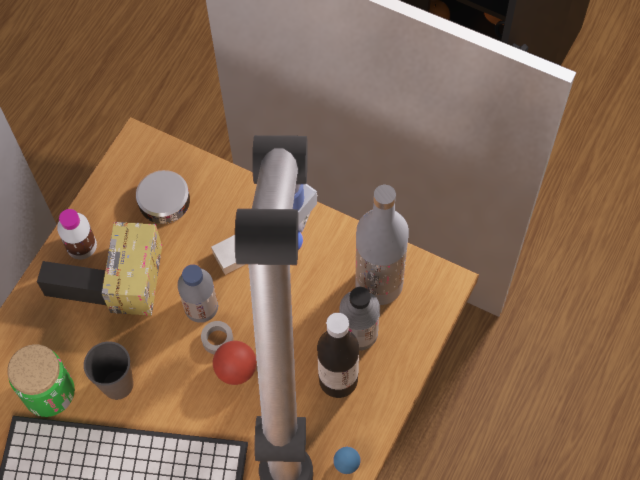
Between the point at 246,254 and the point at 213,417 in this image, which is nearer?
the point at 246,254

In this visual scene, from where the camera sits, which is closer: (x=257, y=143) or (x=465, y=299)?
(x=257, y=143)

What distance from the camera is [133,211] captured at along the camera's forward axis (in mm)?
1992

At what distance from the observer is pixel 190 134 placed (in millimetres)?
2954

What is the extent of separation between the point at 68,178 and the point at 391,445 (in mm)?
1379

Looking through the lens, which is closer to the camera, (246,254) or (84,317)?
(246,254)

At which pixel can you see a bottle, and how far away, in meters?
[362,315], 1.778 meters

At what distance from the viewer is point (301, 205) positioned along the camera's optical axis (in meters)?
1.620

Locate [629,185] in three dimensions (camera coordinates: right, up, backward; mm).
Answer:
(731, 129, -2872)

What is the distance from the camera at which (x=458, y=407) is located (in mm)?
2643

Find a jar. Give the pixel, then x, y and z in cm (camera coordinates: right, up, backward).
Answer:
(40, 380), at (-40.2, -20.2, -174.8)

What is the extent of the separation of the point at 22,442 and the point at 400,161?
3.023 ft

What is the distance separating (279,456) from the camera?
160.6cm

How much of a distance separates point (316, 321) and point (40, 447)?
458 mm

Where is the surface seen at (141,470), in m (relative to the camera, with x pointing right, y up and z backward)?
(-0.262, -0.339, -1.787)

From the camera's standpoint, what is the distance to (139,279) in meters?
1.853

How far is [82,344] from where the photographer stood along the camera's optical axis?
1.892 m

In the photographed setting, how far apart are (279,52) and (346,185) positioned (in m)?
0.419

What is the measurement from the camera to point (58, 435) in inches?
71.34
